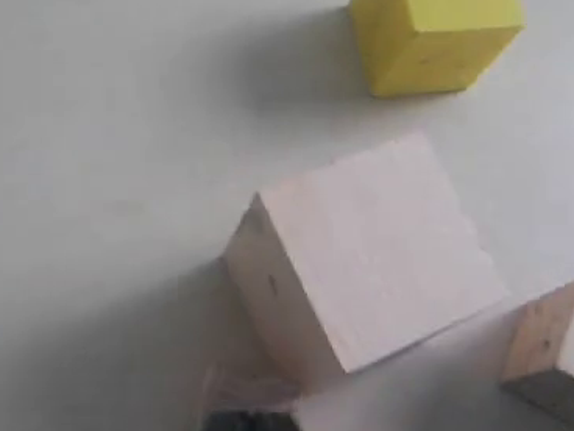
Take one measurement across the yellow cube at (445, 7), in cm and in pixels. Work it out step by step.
Actual size ≈ 8.5 cm
Opposite edges: (351, 16), (518, 1)
Size in the image = √((518 - 351)² + (16 - 1)²) = 168 px
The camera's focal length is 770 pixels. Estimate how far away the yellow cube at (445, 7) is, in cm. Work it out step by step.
Depth = focal length · actual size / size in the image = 770 · 8.5 / 168 = 39.0 cm
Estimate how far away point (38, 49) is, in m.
0.386
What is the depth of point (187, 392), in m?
0.348
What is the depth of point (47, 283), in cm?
35.0
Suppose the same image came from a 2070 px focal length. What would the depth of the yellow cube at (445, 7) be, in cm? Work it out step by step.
Depth = focal length · actual size / size in the image = 2070 · 8.5 / 168 = 104.7 cm
